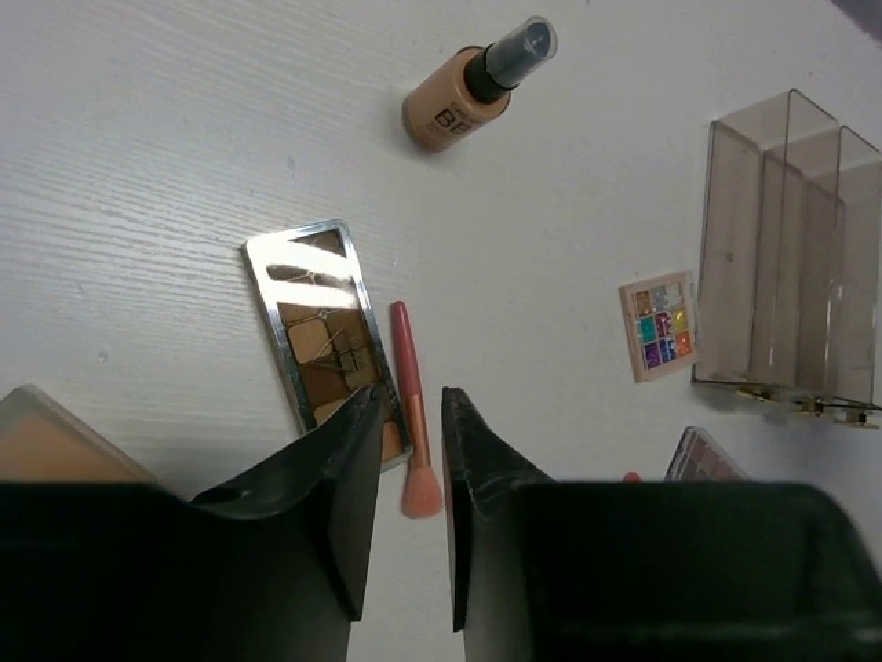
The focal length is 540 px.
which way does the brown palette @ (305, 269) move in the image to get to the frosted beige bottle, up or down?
Up
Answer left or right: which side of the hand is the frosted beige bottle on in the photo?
Right
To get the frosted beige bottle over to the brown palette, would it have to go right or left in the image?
Left
